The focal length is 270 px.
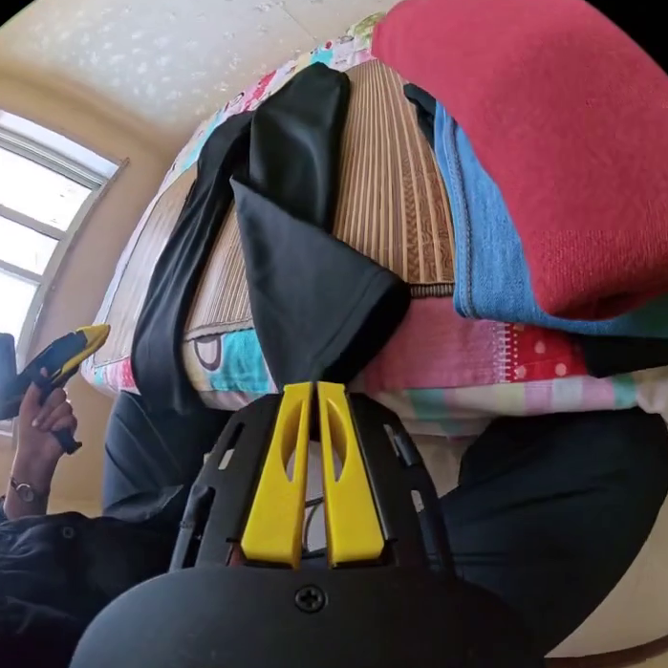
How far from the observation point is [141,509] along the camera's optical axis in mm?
309

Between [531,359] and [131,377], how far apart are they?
2.307ft

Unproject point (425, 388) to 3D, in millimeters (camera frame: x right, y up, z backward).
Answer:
(77, -43, -212)

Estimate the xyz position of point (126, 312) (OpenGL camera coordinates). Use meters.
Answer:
(-0.668, 0.106, -0.715)

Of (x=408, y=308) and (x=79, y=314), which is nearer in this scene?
(x=408, y=308)

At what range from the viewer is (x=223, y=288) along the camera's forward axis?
39.1 centimetres

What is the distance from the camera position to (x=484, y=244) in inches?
5.96

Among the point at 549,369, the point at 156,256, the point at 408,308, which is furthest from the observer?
the point at 156,256

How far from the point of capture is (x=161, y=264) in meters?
0.59

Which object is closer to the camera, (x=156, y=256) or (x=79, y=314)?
(x=156, y=256)

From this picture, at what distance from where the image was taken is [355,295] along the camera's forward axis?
238 mm

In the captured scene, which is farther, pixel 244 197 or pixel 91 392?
pixel 91 392

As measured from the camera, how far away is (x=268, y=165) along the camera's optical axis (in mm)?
480

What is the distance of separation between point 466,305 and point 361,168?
28.4 cm

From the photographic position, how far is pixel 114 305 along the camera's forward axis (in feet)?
2.88

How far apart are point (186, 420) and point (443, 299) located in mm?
516

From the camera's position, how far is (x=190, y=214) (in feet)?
1.97

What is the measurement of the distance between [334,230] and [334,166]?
0.14m

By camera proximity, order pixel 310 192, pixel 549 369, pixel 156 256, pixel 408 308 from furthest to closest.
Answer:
pixel 156 256, pixel 310 192, pixel 408 308, pixel 549 369

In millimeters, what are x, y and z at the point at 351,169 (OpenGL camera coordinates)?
(28, 242, -361)

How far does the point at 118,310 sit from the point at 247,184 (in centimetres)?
72.1

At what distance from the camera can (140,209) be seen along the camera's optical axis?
61.93 inches

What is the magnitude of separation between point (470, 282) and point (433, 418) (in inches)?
5.04
